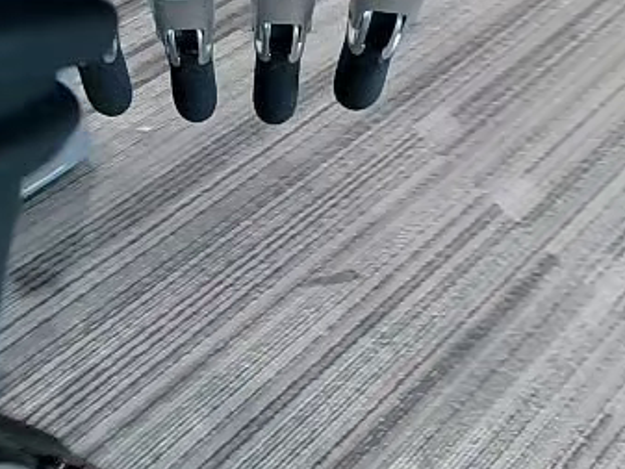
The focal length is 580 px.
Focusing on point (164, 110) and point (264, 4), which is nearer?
point (264, 4)

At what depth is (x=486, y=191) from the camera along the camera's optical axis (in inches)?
23.06

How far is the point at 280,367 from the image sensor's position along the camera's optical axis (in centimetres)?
46.8

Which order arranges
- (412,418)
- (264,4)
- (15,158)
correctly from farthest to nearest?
(412,418), (264,4), (15,158)

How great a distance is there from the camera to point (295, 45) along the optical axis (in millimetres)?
162

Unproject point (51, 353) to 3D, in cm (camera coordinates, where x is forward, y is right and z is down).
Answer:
(42.6, -20.1, 9.1)

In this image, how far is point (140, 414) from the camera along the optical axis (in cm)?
42.4

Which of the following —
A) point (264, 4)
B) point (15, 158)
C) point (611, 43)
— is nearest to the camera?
point (15, 158)

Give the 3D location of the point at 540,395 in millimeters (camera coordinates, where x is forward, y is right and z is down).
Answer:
(514, 185, 134)

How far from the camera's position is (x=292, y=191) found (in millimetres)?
538

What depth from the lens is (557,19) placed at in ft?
2.312

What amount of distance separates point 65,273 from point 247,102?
239mm

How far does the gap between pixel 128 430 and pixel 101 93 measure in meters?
0.320

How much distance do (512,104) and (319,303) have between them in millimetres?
306

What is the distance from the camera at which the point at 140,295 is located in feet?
1.514

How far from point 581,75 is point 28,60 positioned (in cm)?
70.9

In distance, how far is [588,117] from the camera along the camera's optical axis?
65.1 centimetres

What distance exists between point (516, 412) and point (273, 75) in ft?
1.381

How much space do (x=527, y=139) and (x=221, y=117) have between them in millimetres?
306

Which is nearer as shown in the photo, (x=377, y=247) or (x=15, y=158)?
(x=15, y=158)

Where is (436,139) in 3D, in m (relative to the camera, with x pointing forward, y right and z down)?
(0.599, 0.118, -0.093)

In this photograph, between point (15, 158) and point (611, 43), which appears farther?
point (611, 43)

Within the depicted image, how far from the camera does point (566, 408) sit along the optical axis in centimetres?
51.4
